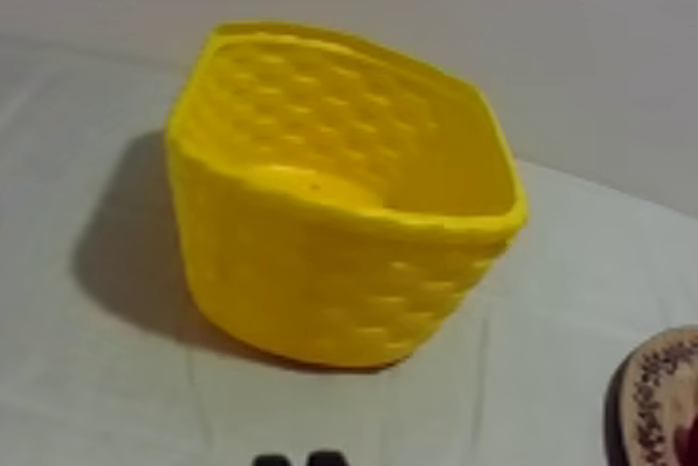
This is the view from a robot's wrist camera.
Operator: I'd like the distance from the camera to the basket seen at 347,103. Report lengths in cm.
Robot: 52.4 centimetres
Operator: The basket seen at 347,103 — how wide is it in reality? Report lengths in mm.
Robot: 169 millimetres
